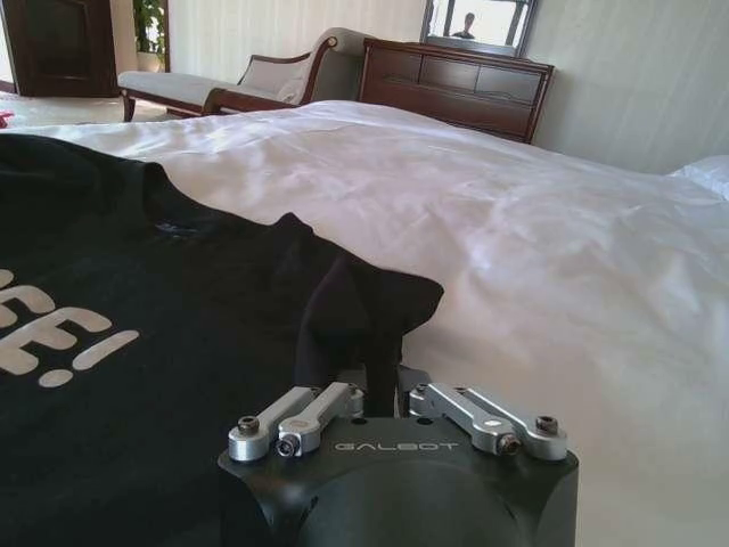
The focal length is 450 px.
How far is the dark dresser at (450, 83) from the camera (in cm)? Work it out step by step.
True size ≈ 110.4 cm
Edge pixels: (365, 64), (541, 104)
Size in the image = √((541 − 365)² + (104 − 64)²) = 180 px
Depth = focal length × true size ÷ size in the image = 450 × 110.4 ÷ 180 = 276.0 cm
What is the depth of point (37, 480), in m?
0.176
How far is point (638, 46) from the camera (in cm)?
261.3
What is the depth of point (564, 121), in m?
2.905
